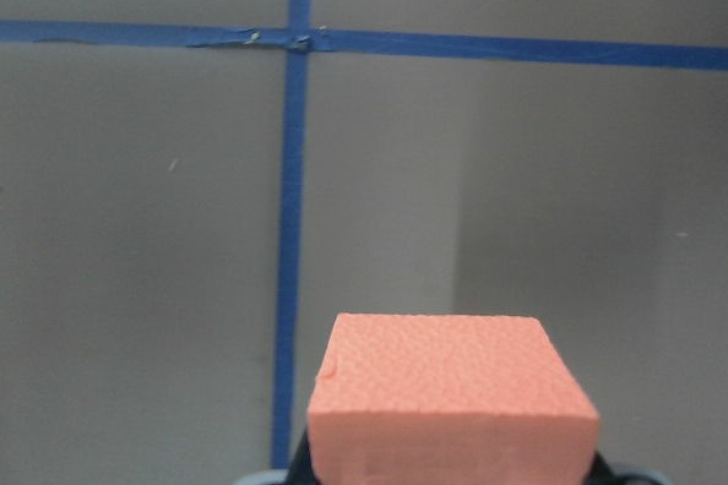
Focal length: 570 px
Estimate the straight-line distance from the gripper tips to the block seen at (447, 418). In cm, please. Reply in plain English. The Euclidean distance from the gripper fingertips to the block seen at (447, 418) is 5.1 cm.
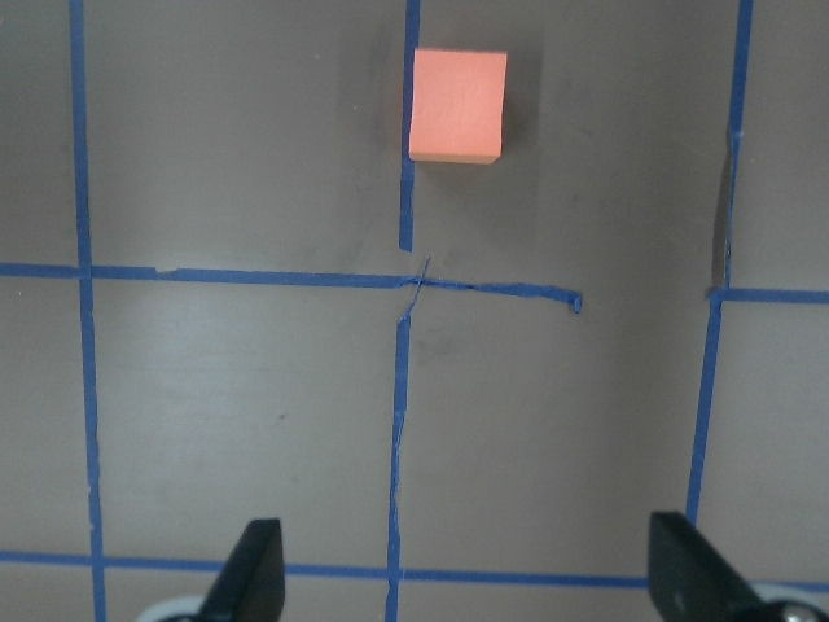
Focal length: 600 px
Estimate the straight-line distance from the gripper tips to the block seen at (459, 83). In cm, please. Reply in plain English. The Euclidean distance from the gripper fingertips to the block seen at (459, 83) is 30.0 cm.
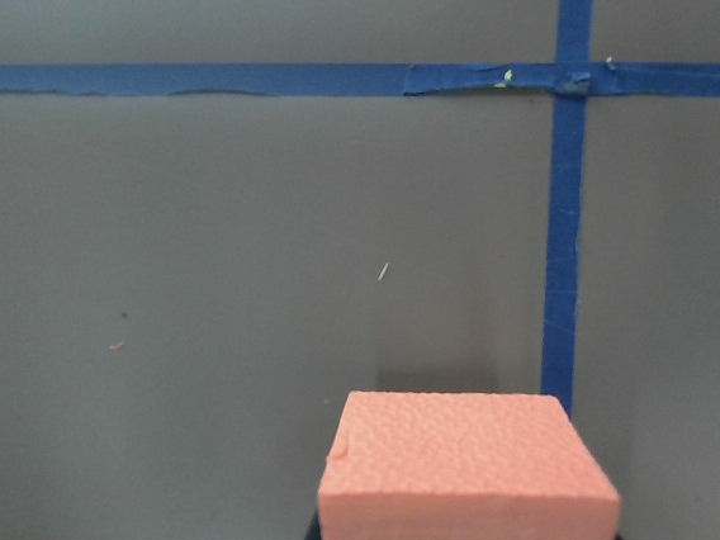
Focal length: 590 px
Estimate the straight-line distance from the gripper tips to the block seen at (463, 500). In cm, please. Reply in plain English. The Euclidean distance from the gripper fingertips to the block seen at (463, 500) is 4.4 cm.
